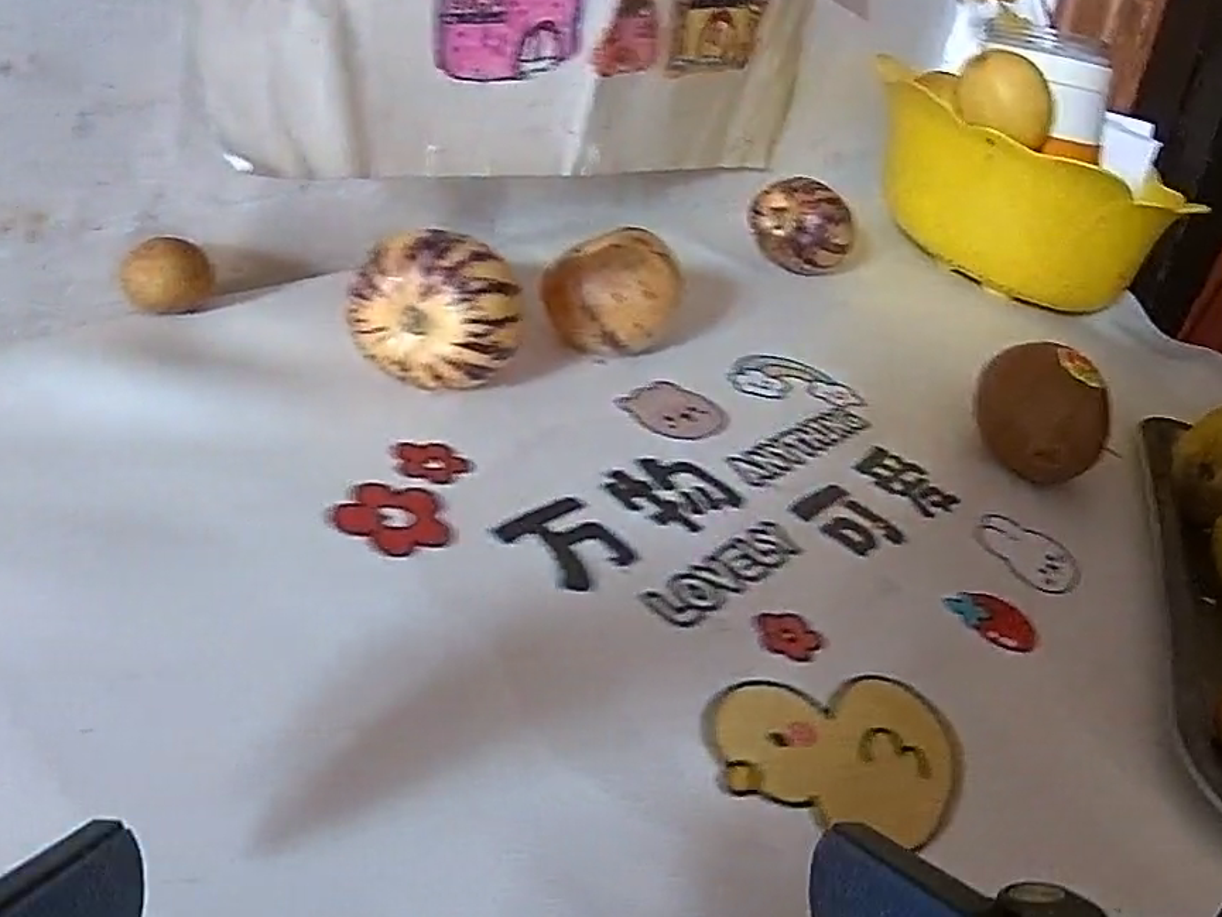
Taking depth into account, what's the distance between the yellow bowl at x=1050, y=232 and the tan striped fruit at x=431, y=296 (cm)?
roughly 39.5 cm

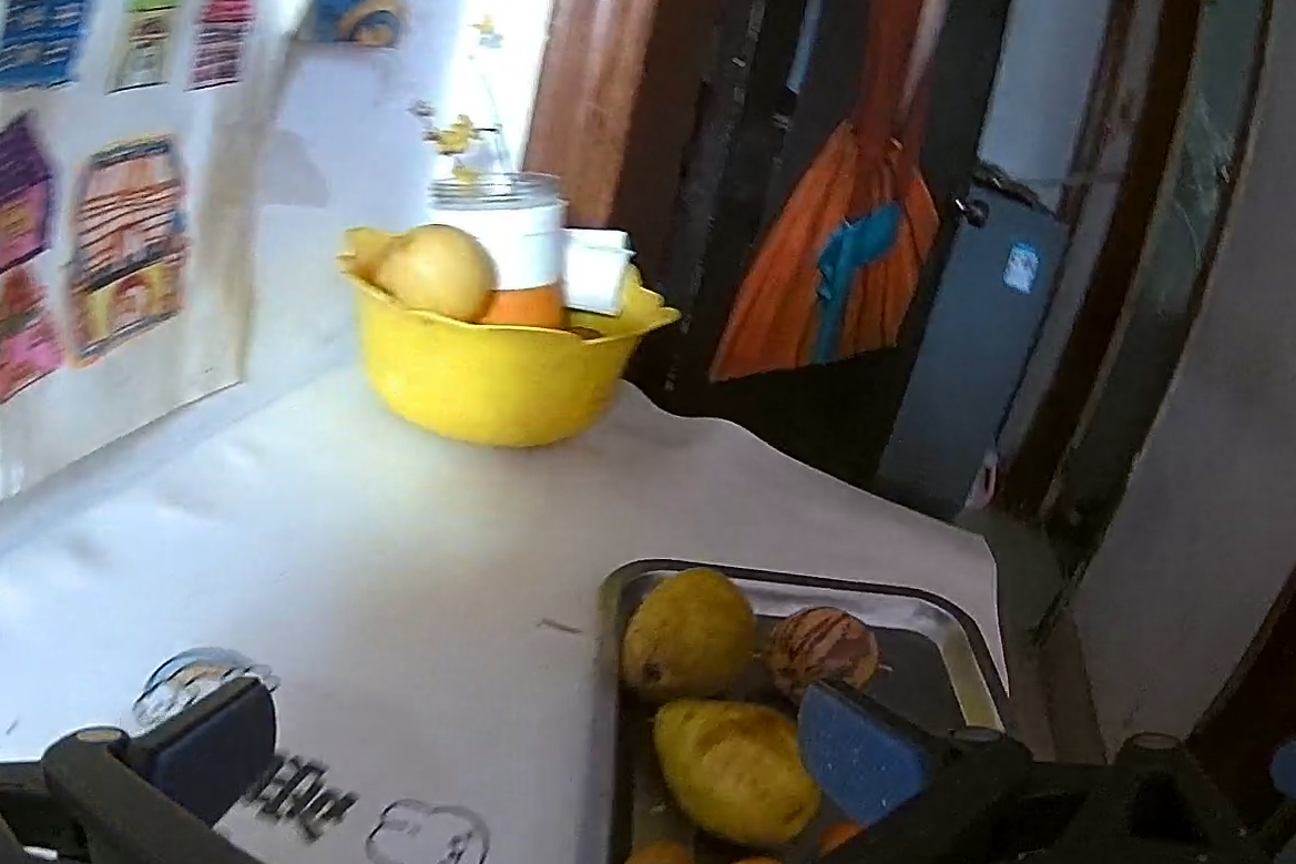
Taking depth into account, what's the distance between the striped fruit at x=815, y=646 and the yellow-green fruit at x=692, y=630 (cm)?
roughly 5.7 cm

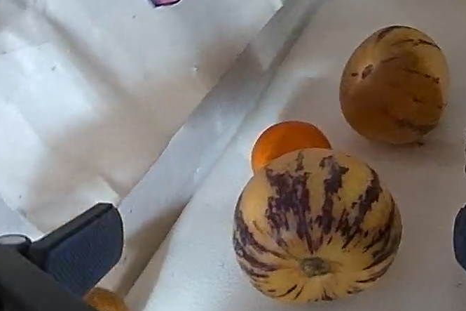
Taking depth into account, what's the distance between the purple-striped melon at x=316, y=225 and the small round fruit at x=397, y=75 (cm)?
roughly 7.7 cm

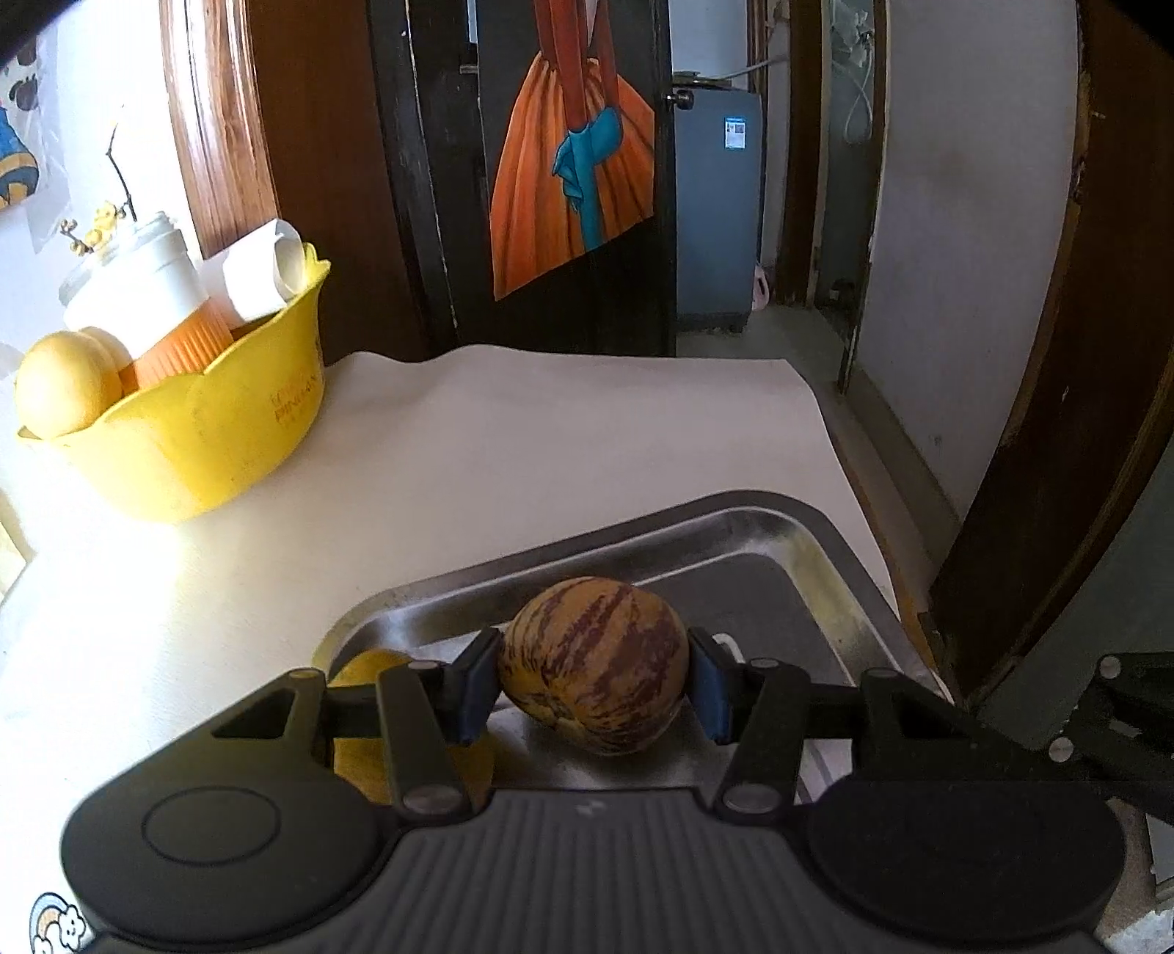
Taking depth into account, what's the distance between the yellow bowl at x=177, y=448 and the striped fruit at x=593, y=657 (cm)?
roughly 22.6 cm

